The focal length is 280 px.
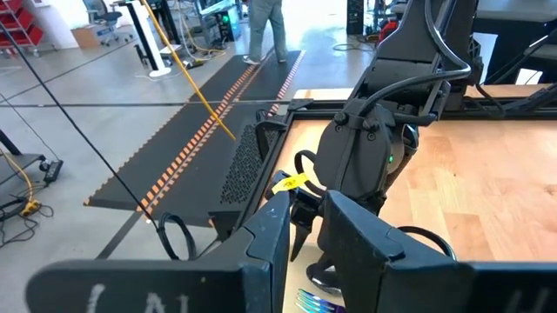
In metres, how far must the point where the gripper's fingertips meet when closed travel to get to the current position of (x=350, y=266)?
0.04

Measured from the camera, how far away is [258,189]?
0.52 metres

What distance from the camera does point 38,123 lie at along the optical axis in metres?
3.06

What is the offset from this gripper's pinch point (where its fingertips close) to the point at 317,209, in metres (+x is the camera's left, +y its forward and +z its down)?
(-0.032, 0.219, 0.040)

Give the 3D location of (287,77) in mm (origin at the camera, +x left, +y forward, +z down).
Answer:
(-76, 3124, -904)

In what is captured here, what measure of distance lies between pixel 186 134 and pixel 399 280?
8.356ft

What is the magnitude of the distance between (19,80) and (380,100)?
19.879 feet

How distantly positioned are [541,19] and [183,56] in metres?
4.24

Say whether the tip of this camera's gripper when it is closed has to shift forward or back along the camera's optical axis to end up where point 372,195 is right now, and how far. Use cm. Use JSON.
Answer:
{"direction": "forward", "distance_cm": 12.5}

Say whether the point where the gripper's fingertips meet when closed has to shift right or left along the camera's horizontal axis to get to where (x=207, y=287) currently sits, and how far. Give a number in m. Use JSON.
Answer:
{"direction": "left", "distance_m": 0.019}

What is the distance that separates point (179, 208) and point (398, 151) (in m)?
1.66

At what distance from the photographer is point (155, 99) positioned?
10.375ft

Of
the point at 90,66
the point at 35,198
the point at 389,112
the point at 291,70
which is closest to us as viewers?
the point at 389,112

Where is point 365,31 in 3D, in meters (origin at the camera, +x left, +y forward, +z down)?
(-1.182, 3.930, -1.791)

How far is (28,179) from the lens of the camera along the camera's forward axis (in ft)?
6.96

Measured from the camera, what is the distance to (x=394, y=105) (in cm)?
26.5

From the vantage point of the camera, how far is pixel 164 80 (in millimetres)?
3617

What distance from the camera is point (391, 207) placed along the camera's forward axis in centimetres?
46.3

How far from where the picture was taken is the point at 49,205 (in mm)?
1936

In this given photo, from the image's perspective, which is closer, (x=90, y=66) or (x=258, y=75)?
(x=258, y=75)

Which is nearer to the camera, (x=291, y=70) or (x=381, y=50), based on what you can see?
(x=381, y=50)

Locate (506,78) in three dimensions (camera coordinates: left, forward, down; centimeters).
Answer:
(-61.8, 76.1, -22.0)

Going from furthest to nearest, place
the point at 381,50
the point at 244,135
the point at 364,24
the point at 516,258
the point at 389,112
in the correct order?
1. the point at 364,24
2. the point at 244,135
3. the point at 516,258
4. the point at 381,50
5. the point at 389,112

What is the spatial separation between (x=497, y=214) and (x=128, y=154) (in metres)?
2.47

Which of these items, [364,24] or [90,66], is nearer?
[364,24]

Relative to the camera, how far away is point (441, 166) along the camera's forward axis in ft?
1.71

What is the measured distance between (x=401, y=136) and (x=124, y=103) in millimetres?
3537
